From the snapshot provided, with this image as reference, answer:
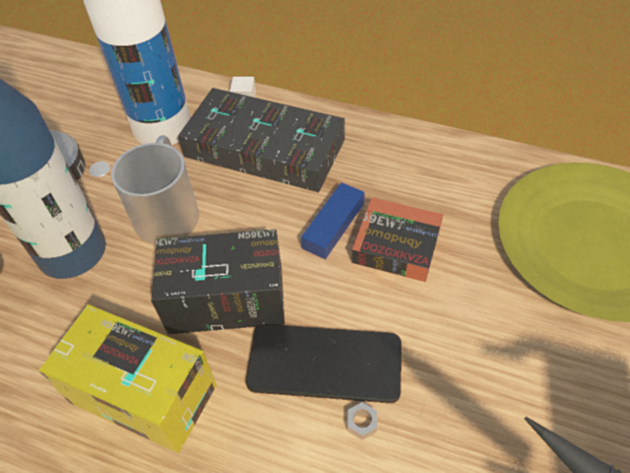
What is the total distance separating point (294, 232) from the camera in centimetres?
66.7

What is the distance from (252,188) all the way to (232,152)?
0.048 metres

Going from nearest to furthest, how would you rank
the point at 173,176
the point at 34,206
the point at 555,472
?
the point at 555,472
the point at 34,206
the point at 173,176

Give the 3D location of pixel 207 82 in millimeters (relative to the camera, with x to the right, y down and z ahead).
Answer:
(-148, -212, 826)

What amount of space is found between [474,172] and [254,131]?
0.871ft

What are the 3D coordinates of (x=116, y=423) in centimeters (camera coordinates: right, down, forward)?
(-17.7, 16.6, 53.6)

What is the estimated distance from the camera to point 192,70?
0.843m

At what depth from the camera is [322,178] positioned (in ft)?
2.283

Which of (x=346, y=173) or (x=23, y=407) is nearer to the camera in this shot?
(x=23, y=407)

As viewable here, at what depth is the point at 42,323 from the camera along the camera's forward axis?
1.995 feet

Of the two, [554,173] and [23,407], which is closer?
[23,407]

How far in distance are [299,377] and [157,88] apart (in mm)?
366

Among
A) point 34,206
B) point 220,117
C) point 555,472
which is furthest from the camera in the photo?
point 220,117

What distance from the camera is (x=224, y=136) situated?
2.324 ft

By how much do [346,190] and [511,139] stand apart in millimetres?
1116

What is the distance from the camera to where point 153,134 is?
73.6 centimetres

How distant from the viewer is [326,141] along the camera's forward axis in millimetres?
698

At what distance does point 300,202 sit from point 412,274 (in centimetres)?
15.9

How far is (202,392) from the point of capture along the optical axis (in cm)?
53.2

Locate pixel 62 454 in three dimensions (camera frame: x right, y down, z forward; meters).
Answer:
(-0.222, 0.192, 0.529)

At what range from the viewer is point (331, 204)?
2.165 ft

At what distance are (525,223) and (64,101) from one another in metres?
0.613
